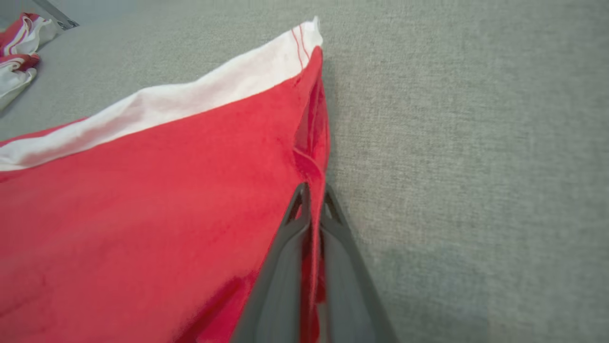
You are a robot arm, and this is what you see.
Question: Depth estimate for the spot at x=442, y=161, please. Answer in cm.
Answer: 10.6

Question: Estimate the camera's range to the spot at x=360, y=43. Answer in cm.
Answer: 14.9

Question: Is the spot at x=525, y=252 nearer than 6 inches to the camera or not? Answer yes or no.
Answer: yes

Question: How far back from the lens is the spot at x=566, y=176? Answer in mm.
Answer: 91

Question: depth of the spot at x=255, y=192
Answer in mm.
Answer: 113

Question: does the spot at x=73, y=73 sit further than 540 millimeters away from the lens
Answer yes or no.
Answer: no

